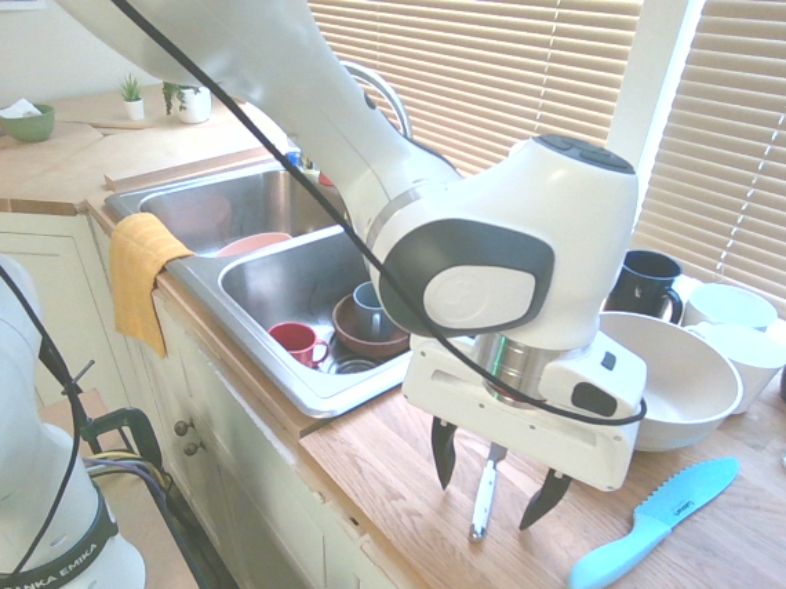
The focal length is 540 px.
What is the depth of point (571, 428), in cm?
42.5
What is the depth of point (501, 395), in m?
0.43
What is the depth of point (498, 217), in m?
0.33
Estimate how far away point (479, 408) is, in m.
0.47
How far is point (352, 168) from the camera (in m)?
0.41
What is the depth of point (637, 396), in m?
0.39
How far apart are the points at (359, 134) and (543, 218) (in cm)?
14.8
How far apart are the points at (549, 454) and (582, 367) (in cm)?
9.4
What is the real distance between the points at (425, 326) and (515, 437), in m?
0.17
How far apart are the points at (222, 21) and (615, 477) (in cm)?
40.1
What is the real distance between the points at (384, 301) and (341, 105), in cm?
14.2
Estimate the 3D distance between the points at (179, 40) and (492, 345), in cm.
27.9
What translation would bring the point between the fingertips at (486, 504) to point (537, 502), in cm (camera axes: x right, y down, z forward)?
3.2, -1.8, -5.3
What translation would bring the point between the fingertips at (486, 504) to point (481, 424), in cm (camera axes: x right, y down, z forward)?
-2.0, -9.0, -6.7
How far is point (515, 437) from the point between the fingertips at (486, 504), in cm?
11.4
